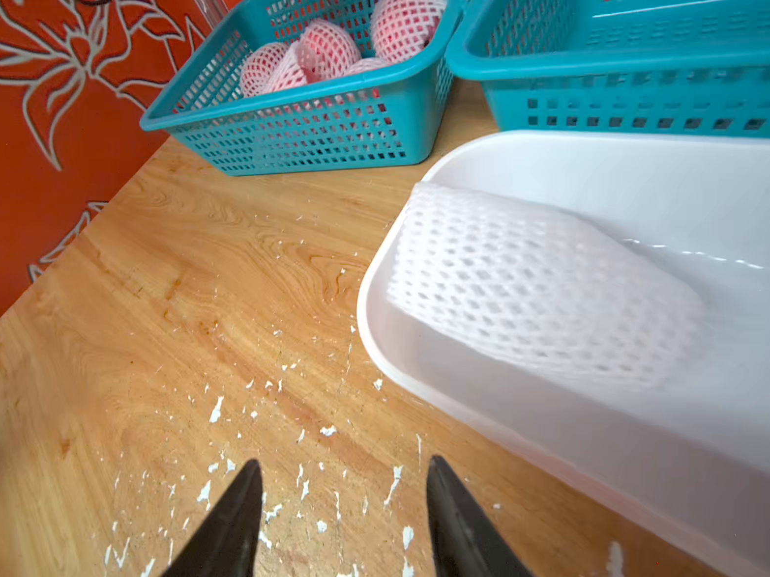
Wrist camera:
### Give me the fingertip distance to the white tray at (701, 457).
That's about 172 mm.

